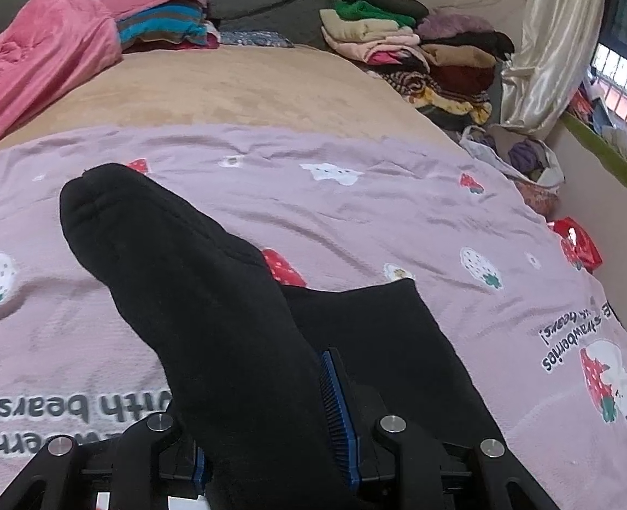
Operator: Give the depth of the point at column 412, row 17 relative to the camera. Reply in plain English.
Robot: Measured from the camera, the point at column 412, row 17 is 133.9 centimeters away.
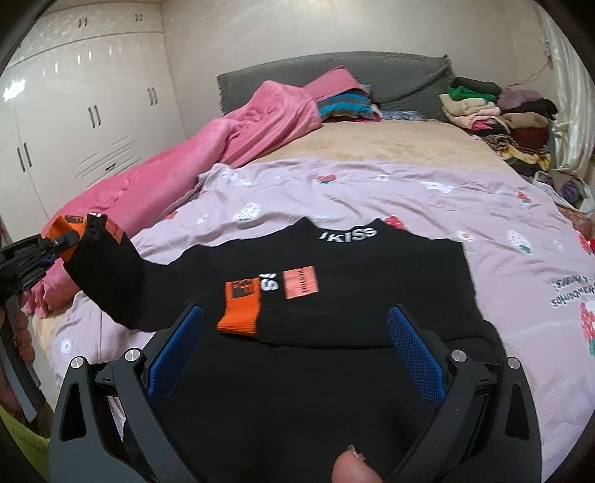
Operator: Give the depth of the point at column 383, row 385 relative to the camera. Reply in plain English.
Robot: Measured from the camera, the point at column 383, row 385 is 17.8 centimeters away.
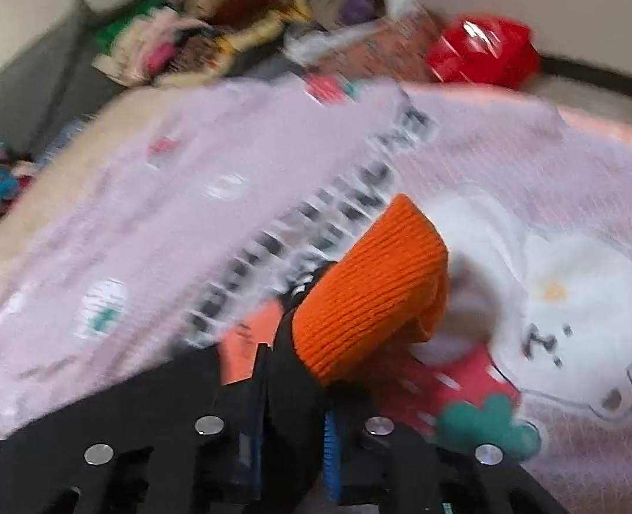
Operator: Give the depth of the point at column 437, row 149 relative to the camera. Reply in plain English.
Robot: Measured from the camera, the point at column 437, row 149 is 18.9 centimeters away.
